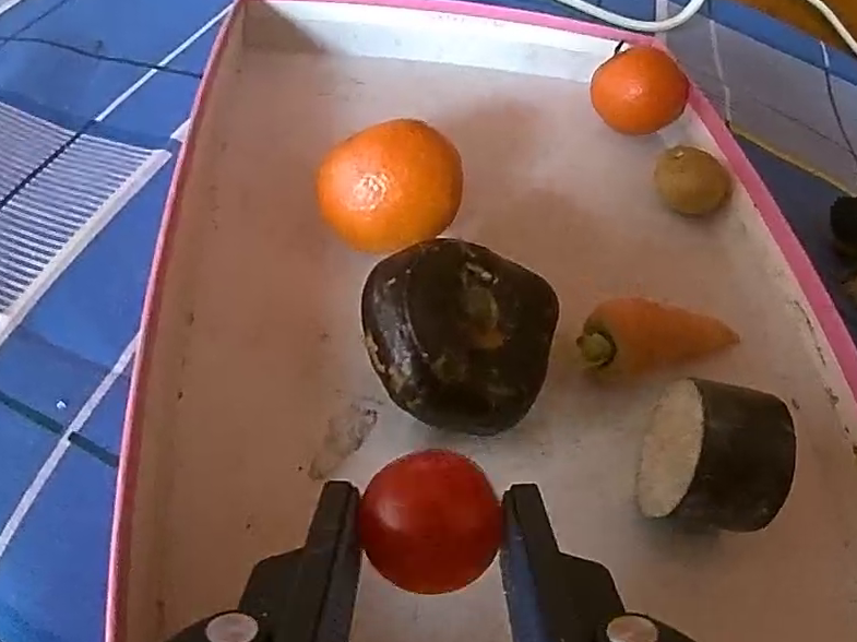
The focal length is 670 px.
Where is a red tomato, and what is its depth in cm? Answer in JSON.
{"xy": [429, 521], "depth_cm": 10.6}
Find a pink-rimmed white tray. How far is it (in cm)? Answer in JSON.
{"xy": [170, 264], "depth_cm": 15.4}
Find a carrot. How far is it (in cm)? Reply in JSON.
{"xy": [656, 335], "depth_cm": 17.1}
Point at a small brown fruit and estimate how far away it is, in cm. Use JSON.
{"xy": [691, 180], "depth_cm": 22.1}
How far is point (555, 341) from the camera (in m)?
0.186
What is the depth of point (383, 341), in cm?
14.6
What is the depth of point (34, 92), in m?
0.230
